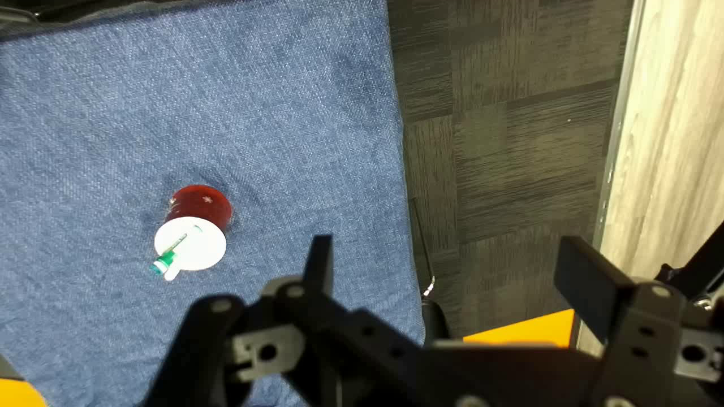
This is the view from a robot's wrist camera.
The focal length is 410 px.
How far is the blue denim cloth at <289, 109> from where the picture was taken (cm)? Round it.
It's roughly 60 centimeters from the lens.
